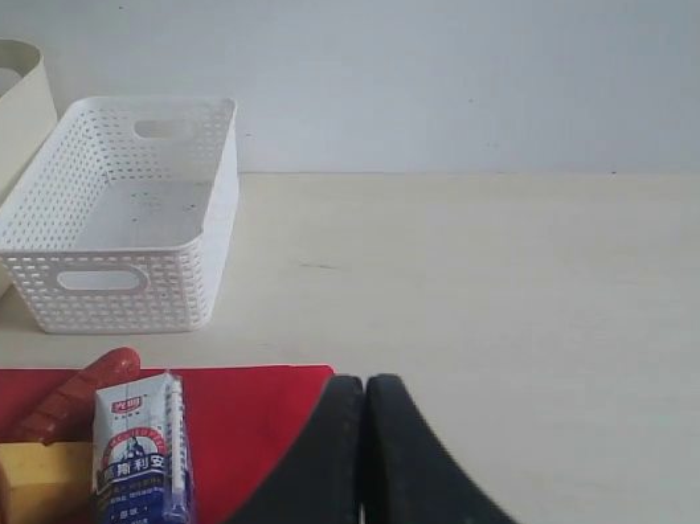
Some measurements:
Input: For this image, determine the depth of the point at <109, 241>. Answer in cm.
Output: 56.7cm.
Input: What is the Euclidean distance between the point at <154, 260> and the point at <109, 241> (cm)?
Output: 15.3cm.
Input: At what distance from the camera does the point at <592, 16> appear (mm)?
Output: 531mm.
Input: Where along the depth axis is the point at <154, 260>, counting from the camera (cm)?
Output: 43.6cm.
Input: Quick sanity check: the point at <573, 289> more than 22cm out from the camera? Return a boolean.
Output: True
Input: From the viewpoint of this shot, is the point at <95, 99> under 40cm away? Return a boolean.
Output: False
